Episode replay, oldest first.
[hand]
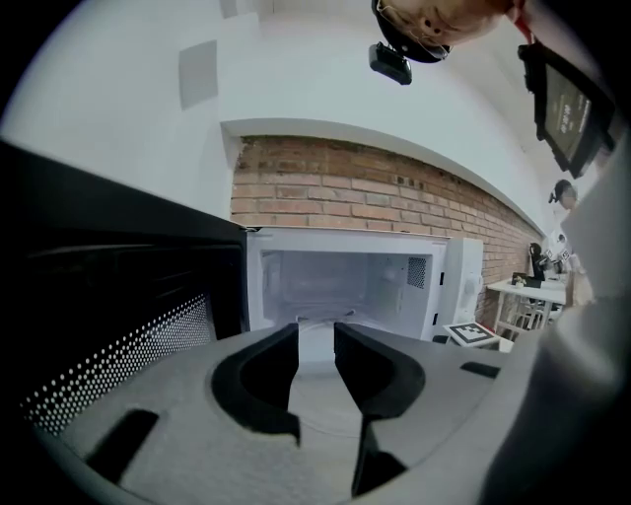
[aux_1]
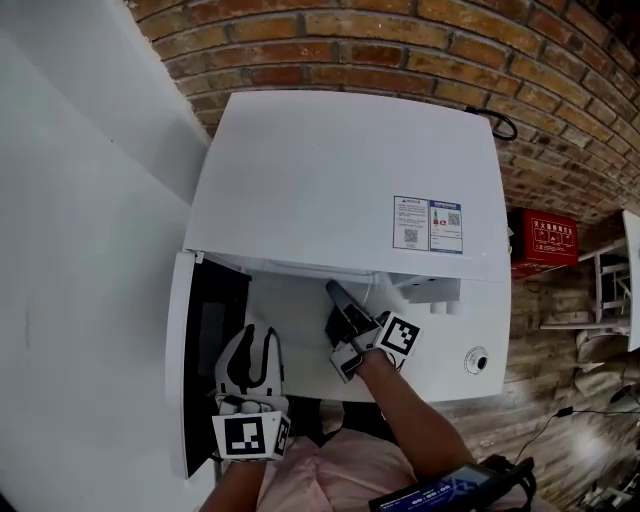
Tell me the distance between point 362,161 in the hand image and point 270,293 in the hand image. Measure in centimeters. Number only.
64.0
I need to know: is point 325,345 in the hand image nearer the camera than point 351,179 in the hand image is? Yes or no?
Yes.
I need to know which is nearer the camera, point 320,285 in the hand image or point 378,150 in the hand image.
point 320,285 in the hand image
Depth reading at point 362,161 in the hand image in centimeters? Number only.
58.1
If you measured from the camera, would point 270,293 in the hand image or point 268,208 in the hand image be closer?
point 270,293 in the hand image
